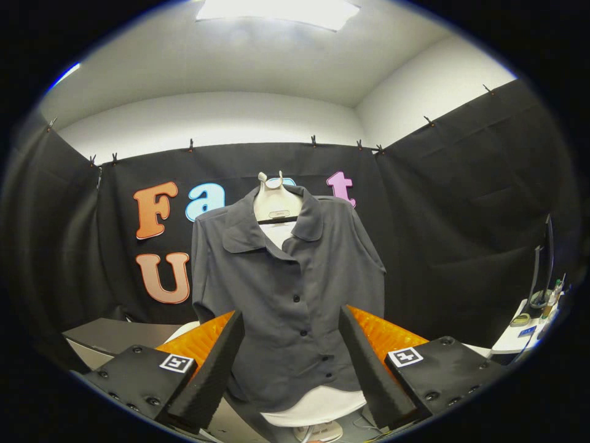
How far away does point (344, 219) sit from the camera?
1.686 ft

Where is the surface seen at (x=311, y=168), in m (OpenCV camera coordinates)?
(0.112, -0.401, 1.277)

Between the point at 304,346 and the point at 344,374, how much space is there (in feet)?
0.534

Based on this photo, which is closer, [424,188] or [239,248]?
[239,248]

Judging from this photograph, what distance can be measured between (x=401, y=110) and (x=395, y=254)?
169.4 centimetres

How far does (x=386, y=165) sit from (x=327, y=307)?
1.375 metres

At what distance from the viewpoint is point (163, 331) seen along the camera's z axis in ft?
1.524

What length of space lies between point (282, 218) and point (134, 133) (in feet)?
6.699

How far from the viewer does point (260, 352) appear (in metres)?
0.354

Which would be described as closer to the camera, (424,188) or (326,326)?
(326,326)

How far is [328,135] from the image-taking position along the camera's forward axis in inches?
78.88

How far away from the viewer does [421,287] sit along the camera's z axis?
1.075 meters

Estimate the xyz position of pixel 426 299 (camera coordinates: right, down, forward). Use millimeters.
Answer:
(875, 577, 1018)

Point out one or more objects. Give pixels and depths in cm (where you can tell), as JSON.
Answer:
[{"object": "white dress form", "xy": [273, 199], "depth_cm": 50.4}, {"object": "white table", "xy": [519, 335]}, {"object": "dark grey button-up shirt", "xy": [287, 290], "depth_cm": 41.9}]

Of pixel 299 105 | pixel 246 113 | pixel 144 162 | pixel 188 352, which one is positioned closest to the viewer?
pixel 188 352

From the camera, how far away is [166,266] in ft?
3.032

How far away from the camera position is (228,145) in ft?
3.937

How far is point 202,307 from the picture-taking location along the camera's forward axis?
33.0cm
